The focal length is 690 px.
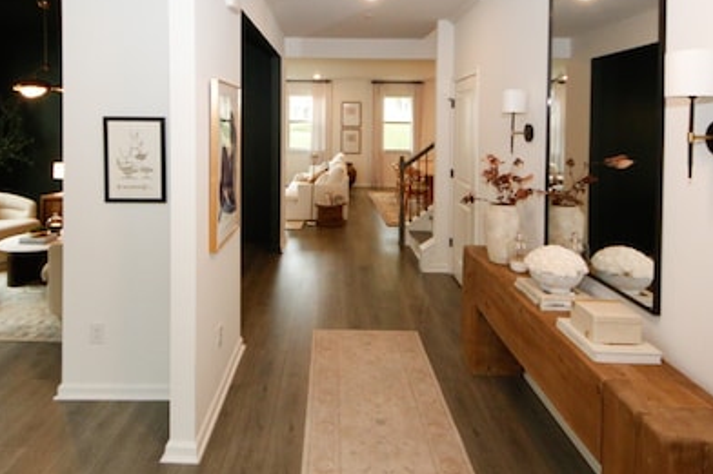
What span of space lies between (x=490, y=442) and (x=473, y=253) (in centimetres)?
137

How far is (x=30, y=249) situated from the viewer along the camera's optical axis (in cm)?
587

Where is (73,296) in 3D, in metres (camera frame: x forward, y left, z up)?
(3.73, 1.58, -0.33)

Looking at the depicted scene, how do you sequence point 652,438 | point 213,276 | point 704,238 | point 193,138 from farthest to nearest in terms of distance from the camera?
point 213,276
point 193,138
point 704,238
point 652,438

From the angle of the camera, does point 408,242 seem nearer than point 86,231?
No

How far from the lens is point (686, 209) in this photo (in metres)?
2.40

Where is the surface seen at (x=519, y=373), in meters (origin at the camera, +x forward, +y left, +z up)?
(4.35, -1.01, -0.85)

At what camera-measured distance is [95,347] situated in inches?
149

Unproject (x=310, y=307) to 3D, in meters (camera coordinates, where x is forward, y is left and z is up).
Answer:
(5.89, 0.41, -0.61)

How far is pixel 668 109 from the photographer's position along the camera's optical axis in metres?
2.51

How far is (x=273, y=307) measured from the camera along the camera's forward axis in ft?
19.2

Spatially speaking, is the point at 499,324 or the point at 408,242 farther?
the point at 408,242

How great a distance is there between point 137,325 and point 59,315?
144cm

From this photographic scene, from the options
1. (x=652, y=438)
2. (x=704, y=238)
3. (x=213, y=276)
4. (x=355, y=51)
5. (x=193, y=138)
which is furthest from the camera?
(x=355, y=51)

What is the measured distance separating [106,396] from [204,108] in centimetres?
174

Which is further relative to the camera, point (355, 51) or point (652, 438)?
point (355, 51)

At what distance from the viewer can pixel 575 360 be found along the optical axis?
2448mm

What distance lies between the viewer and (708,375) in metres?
2.26

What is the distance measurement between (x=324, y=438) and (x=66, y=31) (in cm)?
253

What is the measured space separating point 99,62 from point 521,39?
263 centimetres

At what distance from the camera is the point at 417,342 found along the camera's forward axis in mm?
4965

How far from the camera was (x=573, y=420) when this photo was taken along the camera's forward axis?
2470 millimetres

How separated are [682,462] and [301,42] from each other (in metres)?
7.23
